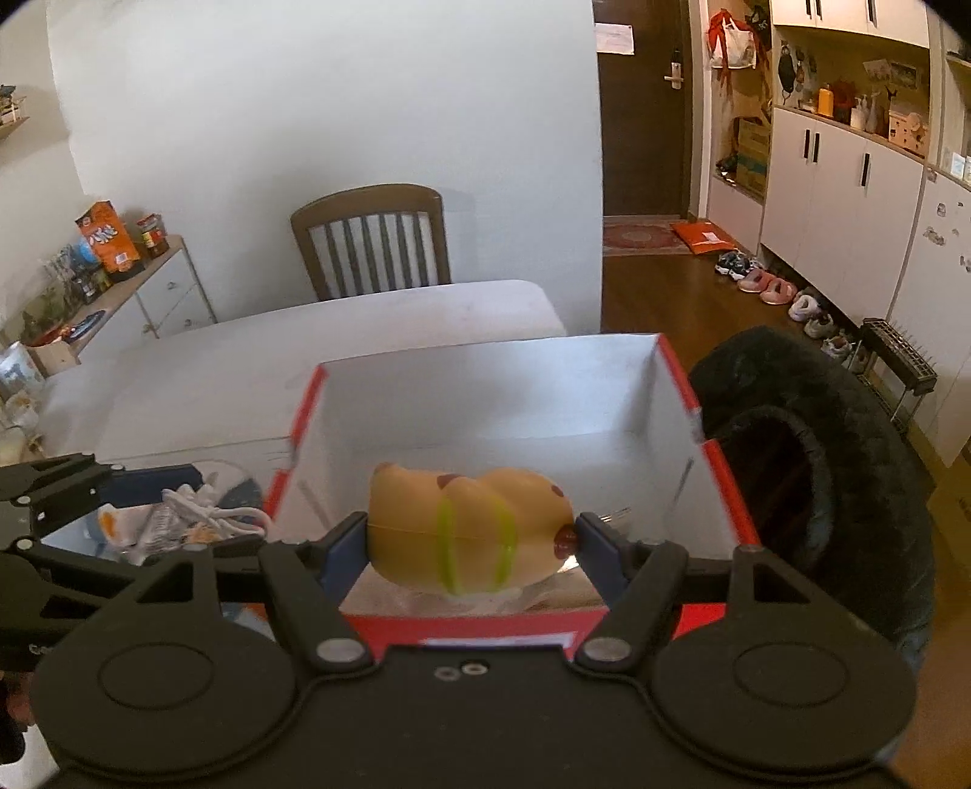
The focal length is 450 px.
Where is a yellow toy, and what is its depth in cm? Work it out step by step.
Position in the image: (468, 535)
Edge pixels: (367, 527), (565, 534)
Apparent size = √((565 − 367)² + (534 − 527)²) = 198 px
Real size ≈ 5.6 cm
Distance = focal length × real size / apparent size = 450 × 5.6 / 198 = 12.7 cm
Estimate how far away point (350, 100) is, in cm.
94.8
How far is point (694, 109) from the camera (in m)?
2.155
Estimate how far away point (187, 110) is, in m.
0.869
